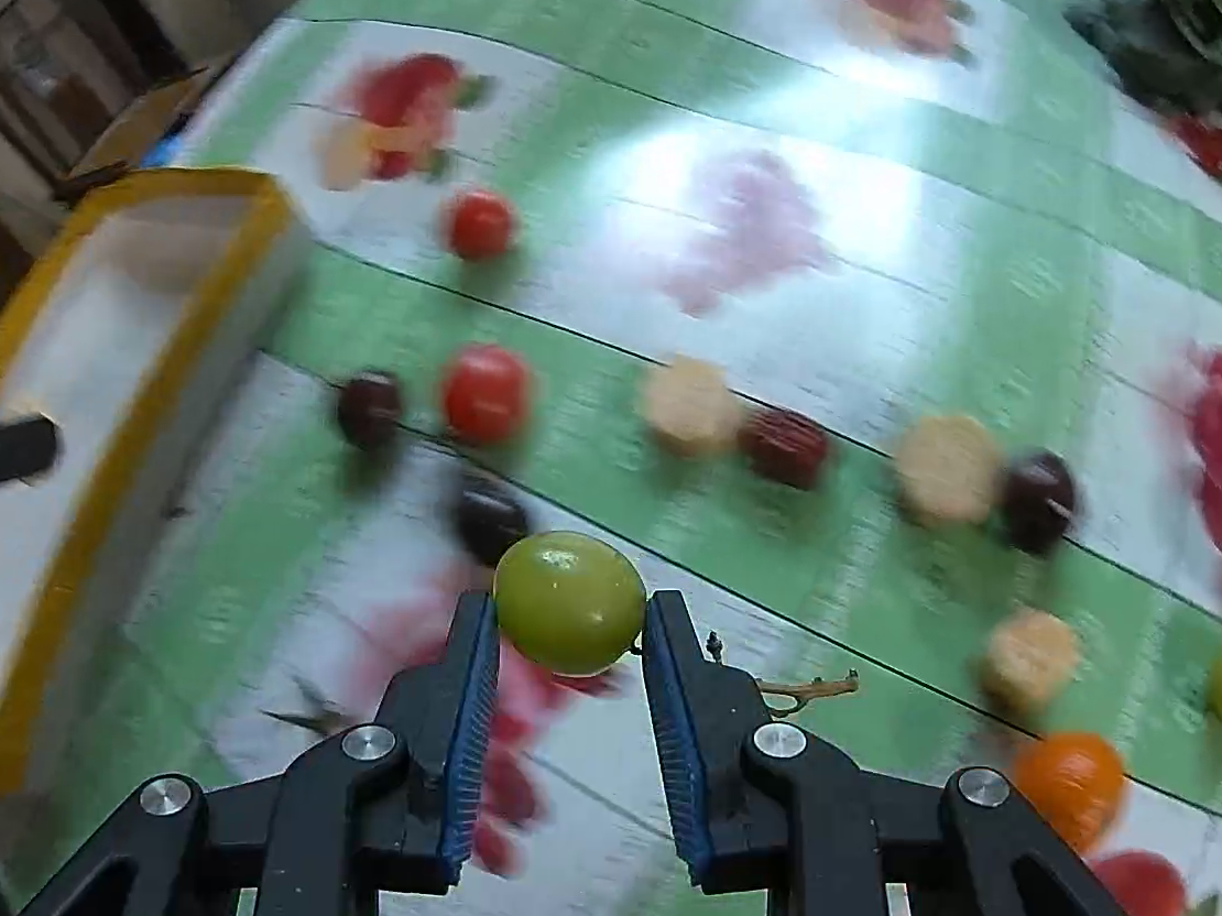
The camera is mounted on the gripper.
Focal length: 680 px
Query: I'm about to grab the red tomato at pixel (487, 386). How wide is it?
Result: I'd say 2.7 cm.
Query: Which is nearest the camera out of the orange fruit at pixel (1068, 774) and the dark round fruit at pixel (1037, 501)?
Result: the orange fruit
